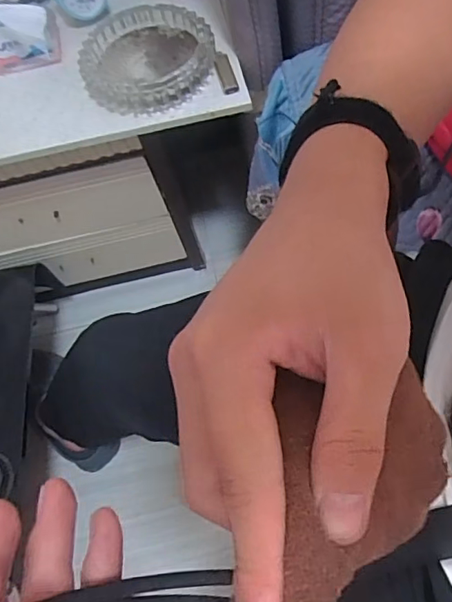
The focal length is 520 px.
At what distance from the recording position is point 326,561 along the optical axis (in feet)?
0.52

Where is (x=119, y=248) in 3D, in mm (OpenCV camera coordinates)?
(-201, -102, 1009)

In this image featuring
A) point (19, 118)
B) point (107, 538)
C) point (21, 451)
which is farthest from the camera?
point (21, 451)

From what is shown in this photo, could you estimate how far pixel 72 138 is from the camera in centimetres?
69.6

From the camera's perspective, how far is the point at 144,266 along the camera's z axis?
3.603ft

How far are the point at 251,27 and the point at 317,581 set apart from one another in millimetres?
679

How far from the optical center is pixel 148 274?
3.716 feet

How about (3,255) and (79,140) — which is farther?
(3,255)

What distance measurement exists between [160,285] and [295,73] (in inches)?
23.88

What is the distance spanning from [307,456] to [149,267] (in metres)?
0.97

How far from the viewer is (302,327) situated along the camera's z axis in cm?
16.9

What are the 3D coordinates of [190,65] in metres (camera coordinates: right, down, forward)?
(-0.047, -0.309, 0.667)

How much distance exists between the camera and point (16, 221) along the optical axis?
0.90 metres

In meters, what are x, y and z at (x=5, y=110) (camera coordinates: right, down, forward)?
(-0.307, -0.267, 0.734)

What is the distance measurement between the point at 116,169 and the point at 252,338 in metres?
0.72

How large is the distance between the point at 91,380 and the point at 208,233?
52.8 cm

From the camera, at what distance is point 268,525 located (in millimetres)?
157

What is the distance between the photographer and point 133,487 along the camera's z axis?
0.96 meters

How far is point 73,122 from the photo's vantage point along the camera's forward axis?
704mm

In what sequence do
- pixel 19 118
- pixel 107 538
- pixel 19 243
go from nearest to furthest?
pixel 107 538 < pixel 19 118 < pixel 19 243

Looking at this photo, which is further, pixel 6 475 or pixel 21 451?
pixel 21 451

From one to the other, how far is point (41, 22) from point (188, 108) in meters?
0.24
